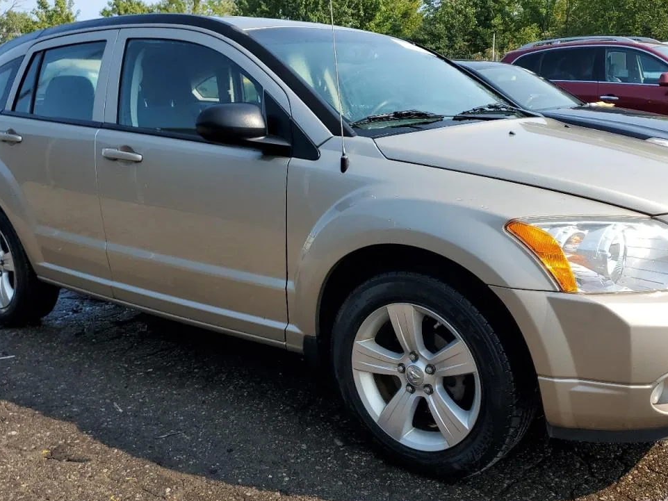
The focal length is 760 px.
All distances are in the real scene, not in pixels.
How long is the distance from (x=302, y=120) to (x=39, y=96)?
1.97m

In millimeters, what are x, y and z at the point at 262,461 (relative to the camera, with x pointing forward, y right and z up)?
(2987, -280, -830)

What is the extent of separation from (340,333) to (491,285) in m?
0.70

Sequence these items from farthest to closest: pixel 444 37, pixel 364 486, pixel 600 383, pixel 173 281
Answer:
1. pixel 444 37
2. pixel 173 281
3. pixel 364 486
4. pixel 600 383

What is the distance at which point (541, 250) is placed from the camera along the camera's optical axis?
2390 millimetres

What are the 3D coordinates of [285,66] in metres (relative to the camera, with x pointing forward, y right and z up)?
(3.21, -0.20, 0.77)

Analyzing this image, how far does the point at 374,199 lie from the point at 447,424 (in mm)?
852

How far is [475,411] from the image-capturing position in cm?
261

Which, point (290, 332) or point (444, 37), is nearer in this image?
point (290, 332)

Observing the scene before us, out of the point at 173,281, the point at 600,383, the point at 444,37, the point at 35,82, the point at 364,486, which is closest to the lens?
the point at 600,383

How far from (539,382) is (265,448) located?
1.21 metres

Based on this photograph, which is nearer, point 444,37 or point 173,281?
point 173,281

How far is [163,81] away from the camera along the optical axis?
142 inches

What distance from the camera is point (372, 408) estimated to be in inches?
114

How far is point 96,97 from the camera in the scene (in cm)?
384

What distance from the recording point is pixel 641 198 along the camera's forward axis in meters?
2.46

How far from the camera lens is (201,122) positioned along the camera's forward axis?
118 inches

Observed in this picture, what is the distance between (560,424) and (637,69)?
8041mm

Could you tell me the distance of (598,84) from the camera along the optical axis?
9.63m

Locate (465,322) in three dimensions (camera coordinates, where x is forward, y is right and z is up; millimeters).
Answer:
(2537, 442, -241)

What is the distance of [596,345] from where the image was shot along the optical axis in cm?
233

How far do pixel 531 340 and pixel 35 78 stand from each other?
326 centimetres

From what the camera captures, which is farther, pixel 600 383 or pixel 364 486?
pixel 364 486
